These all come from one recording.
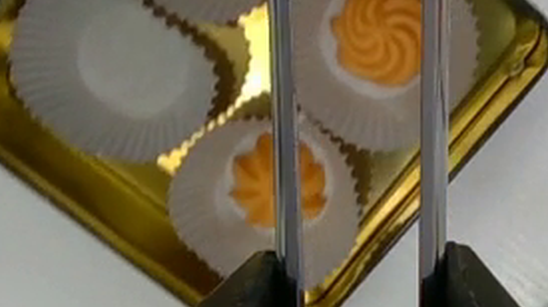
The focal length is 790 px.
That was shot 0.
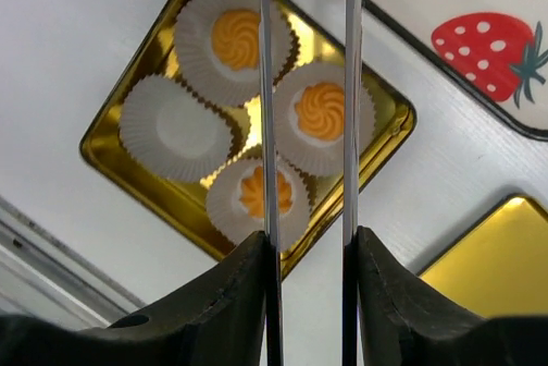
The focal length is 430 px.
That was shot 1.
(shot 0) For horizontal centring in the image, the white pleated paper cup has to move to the right.
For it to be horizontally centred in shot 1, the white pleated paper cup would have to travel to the right.
